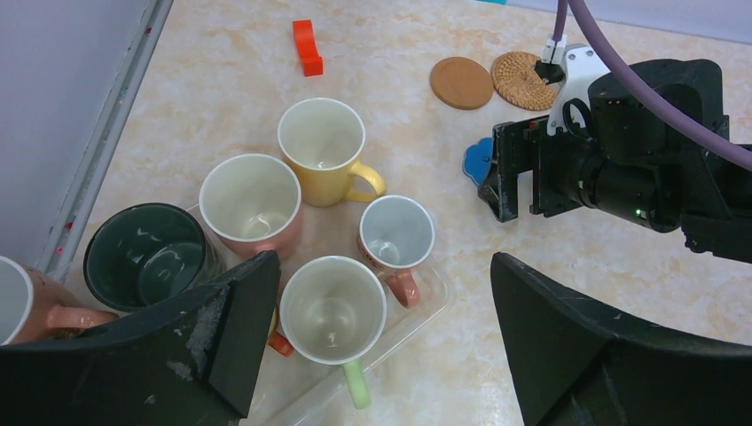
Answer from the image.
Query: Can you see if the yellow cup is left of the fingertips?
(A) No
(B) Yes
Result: (B)
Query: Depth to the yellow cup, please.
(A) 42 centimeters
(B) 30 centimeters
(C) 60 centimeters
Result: (A)
